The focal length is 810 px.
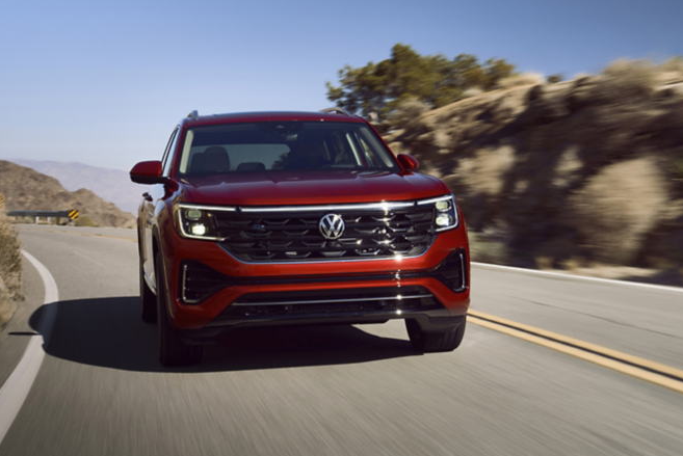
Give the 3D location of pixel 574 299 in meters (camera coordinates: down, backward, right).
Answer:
(0.76, -8.69, 2.47)

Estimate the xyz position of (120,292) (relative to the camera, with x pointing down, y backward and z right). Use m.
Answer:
(0.86, -10.69, -2.95)

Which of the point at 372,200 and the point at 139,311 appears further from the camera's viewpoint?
the point at 139,311

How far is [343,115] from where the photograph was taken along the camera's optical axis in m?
7.35

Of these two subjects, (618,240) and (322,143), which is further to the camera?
(618,240)

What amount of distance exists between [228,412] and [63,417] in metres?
0.93

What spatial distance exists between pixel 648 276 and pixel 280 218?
8.35 metres

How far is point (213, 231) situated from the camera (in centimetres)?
513

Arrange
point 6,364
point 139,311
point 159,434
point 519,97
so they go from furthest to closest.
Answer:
point 519,97, point 139,311, point 6,364, point 159,434

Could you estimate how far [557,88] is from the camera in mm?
22177

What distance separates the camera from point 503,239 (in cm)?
1733

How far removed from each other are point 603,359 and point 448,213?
1514 mm

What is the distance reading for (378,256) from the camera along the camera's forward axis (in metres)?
5.18

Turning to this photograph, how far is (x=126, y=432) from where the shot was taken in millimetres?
4186

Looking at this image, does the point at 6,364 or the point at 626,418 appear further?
the point at 6,364

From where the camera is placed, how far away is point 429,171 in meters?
25.9

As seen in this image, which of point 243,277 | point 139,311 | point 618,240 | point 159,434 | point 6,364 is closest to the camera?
point 159,434

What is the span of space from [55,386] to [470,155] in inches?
796

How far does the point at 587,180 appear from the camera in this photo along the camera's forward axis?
16.7m

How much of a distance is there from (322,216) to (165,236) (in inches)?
43.7

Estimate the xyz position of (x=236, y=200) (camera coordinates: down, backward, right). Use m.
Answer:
(-0.17, -5.13, -0.67)

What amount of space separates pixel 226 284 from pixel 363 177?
135cm

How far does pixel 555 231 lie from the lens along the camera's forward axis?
16539 millimetres
